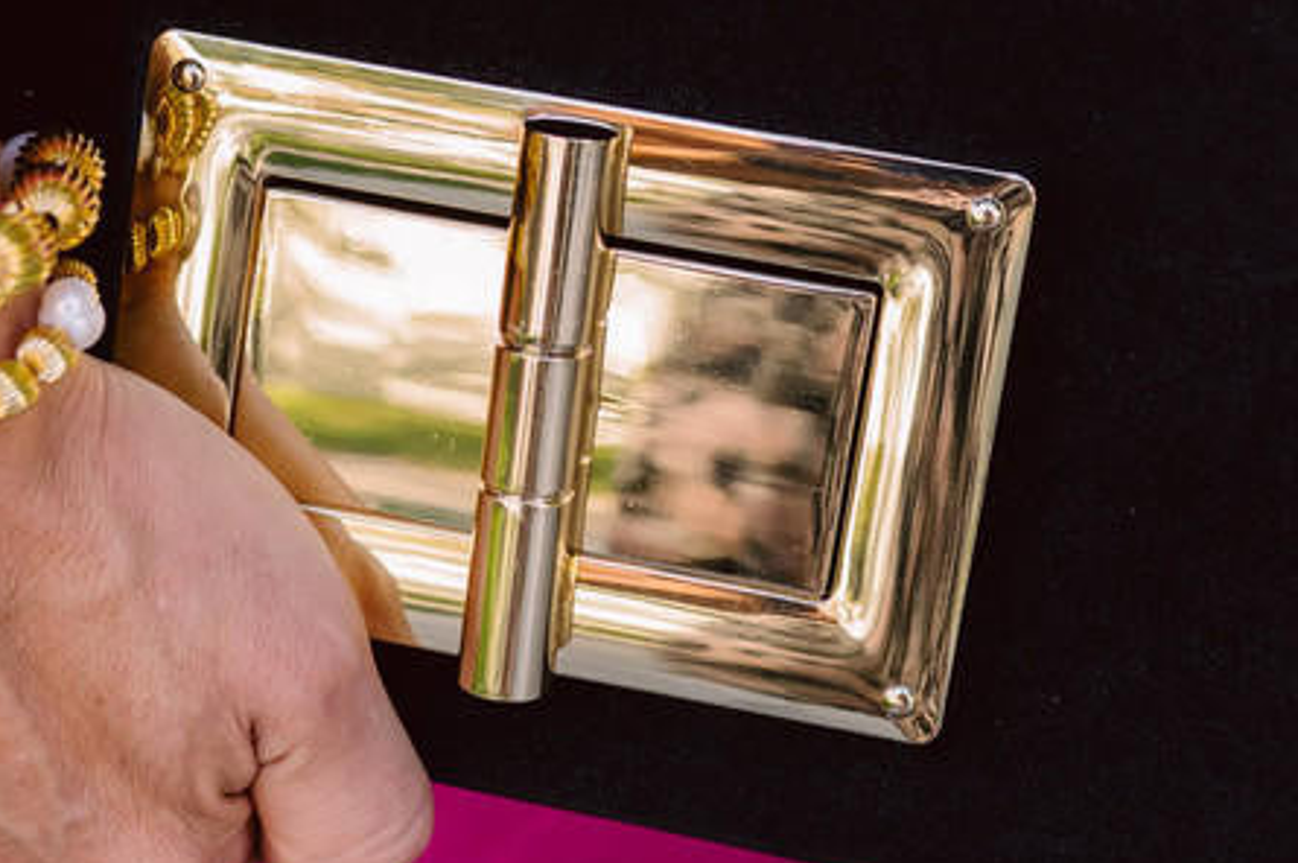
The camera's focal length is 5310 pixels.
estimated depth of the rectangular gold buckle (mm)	762
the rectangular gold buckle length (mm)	130
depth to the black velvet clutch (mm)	751
